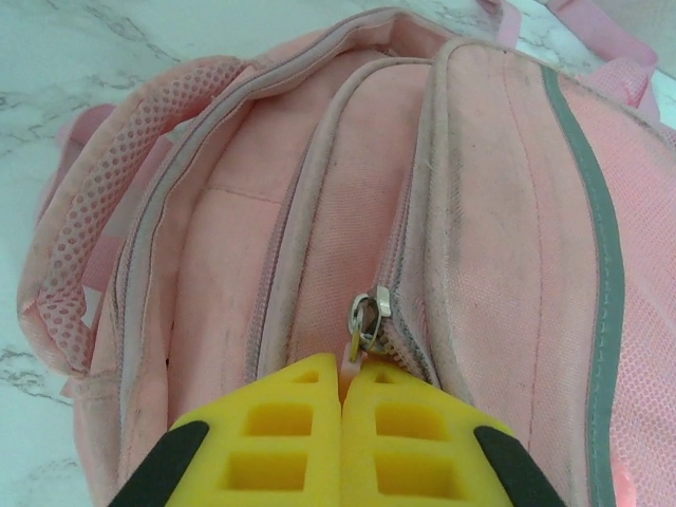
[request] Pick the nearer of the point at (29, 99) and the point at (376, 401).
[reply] The point at (376, 401)
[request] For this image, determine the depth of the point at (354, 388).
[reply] 7.6 centimetres
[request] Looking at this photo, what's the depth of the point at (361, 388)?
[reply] 7.5 centimetres
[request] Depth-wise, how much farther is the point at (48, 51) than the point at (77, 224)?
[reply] 6.4 centimetres
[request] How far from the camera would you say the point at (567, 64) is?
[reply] 33.6 centimetres
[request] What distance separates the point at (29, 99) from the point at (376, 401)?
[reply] 21.4 centimetres
